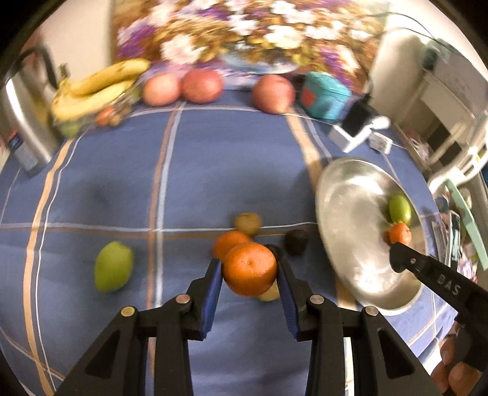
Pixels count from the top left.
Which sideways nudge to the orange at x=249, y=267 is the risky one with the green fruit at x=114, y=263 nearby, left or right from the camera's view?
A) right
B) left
B)
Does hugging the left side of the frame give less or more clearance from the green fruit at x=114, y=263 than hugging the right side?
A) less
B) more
A)
